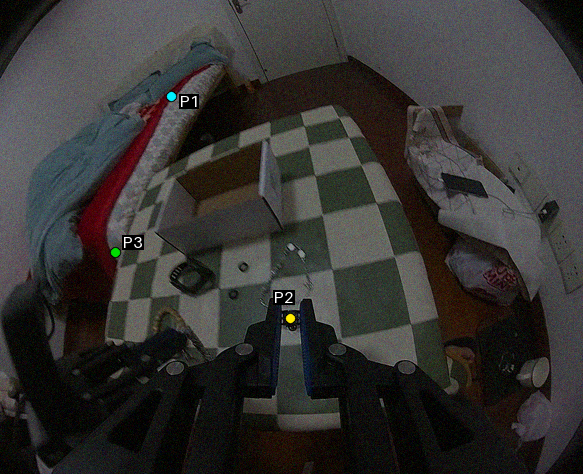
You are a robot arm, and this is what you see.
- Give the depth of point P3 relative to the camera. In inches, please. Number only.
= 19.1
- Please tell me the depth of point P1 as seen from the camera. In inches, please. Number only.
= 39.9
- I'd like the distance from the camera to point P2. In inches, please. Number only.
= 4.9
